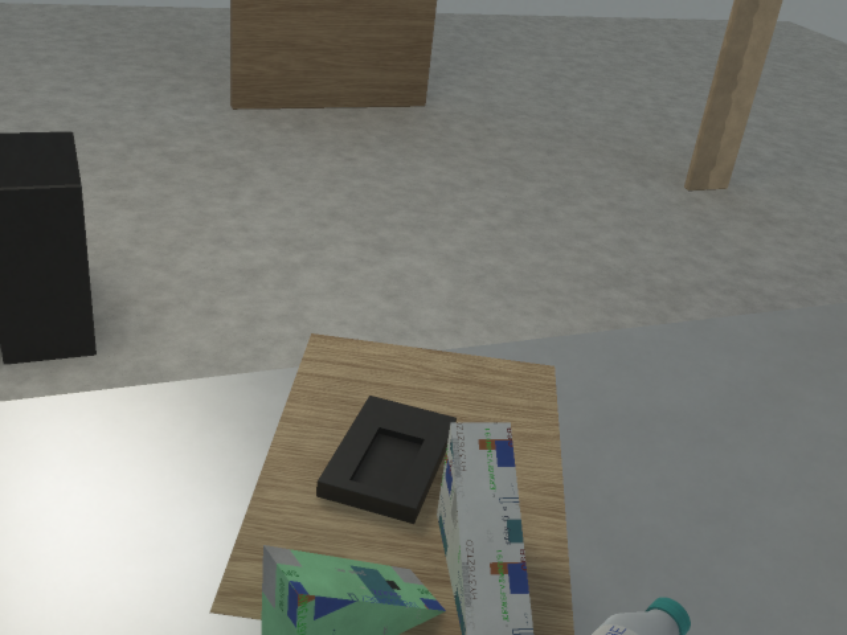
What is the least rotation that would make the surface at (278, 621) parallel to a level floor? 90°
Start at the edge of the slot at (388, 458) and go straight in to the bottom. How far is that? 0.007 m
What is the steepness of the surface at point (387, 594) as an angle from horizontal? 34°
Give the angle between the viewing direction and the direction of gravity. 60°
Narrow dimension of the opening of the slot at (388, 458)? 0.043 m
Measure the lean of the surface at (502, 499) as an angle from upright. 59°
